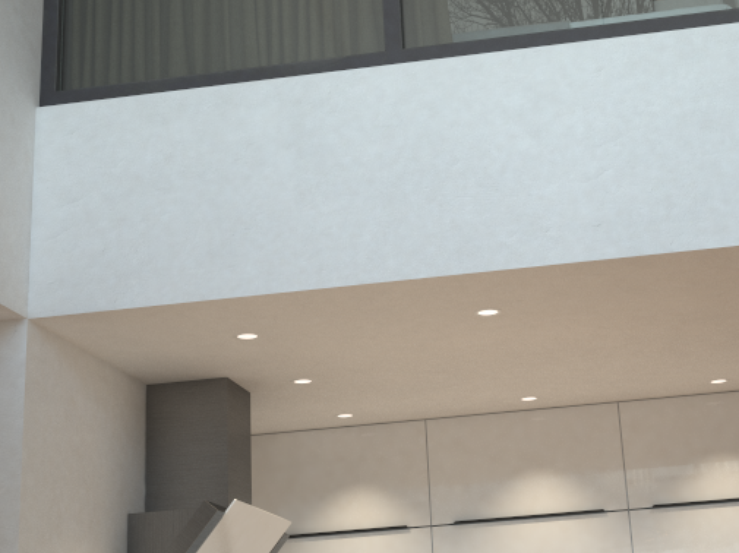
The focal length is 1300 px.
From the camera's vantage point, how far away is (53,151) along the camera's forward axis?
164 inches

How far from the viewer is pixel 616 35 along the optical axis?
154 inches

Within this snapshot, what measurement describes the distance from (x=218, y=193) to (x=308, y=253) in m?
0.35

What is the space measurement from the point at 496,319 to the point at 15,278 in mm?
1508

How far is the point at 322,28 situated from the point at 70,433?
1524 millimetres

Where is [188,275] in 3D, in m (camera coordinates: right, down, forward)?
(-0.54, 0.00, 3.96)

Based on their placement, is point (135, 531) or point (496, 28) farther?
point (135, 531)

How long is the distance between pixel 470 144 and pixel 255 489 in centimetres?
254

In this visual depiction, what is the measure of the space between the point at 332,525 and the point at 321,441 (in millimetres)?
383

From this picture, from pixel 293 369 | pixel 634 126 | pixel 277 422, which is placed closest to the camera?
pixel 634 126

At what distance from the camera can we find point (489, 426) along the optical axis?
574 centimetres

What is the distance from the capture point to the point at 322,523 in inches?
227

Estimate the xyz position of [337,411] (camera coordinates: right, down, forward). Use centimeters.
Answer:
(-13, 58, 557)

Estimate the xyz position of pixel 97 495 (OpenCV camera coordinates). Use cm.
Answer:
(-90, 72, 439)

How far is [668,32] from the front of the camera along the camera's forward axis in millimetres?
3855

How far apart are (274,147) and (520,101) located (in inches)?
30.2

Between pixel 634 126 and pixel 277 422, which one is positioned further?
pixel 277 422

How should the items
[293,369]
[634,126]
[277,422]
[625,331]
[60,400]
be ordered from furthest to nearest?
[277,422]
[293,369]
[625,331]
[60,400]
[634,126]

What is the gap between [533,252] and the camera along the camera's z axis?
375 cm

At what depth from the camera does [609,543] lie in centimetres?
548

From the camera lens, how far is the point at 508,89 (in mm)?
3914

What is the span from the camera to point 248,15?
4.23 meters
